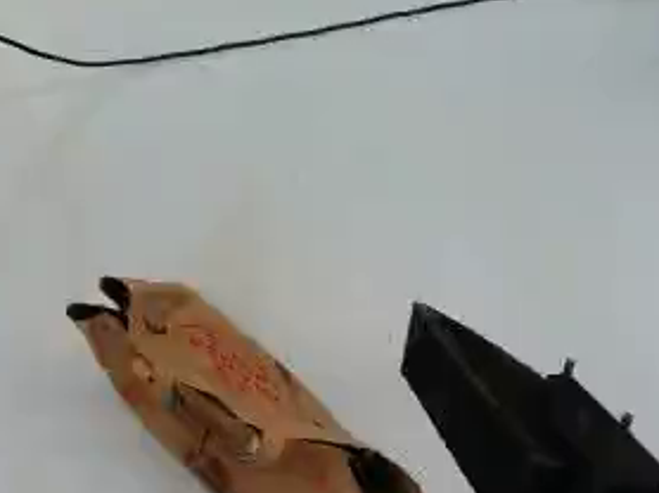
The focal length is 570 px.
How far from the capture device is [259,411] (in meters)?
0.596

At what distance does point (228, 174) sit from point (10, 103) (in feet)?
1.413

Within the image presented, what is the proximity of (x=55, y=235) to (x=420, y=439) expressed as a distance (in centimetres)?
64.1

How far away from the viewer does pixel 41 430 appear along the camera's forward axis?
785mm

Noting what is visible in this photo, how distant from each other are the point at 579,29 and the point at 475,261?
1.835 ft

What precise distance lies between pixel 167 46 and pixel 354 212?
0.477 metres

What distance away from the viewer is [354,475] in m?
0.558

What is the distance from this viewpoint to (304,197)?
99.4 cm

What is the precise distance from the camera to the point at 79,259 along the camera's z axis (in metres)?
0.870

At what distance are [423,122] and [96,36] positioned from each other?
2.106 ft

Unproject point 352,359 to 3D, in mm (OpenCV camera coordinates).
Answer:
(25, 169, 927)

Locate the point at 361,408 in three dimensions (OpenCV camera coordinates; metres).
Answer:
(0.037, 0.237, 0.907)

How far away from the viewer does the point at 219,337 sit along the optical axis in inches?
30.23

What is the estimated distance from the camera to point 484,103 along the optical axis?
1.130 meters

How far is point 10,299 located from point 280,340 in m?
0.434

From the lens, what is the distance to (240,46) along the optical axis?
106.6cm

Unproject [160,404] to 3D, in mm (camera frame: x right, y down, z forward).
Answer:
(-216, 202, 716)

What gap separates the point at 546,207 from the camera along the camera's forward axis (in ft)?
3.554
